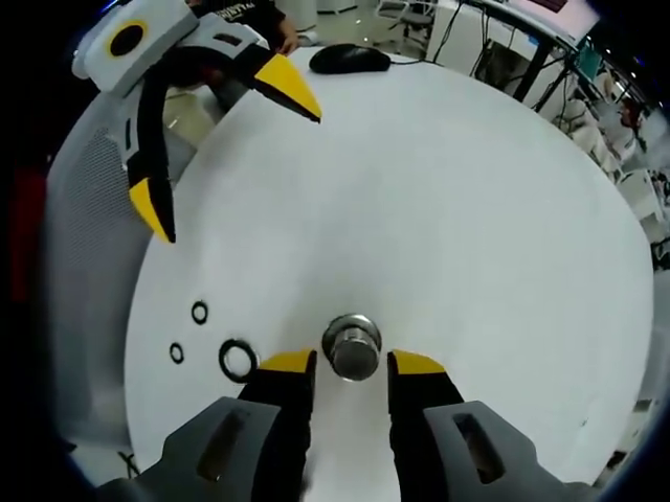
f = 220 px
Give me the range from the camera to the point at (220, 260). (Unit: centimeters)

16.2 centimeters

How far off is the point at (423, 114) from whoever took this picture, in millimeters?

197 millimeters

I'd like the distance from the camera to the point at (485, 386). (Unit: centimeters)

12.7 centimeters

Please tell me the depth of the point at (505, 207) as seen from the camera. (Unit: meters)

0.165 meters

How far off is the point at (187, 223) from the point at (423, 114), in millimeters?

268 millimeters

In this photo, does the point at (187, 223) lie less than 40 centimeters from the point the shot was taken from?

yep

